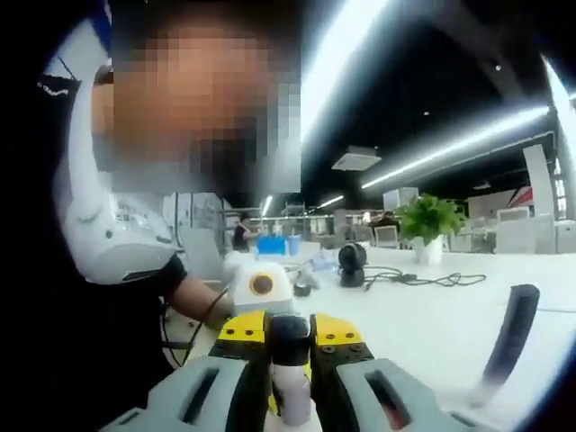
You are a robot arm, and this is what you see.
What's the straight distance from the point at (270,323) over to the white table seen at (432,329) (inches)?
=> 12.2 inches.
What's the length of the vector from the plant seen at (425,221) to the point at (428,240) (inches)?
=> 3.5 inches.
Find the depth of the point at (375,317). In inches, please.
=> 13.3 inches.
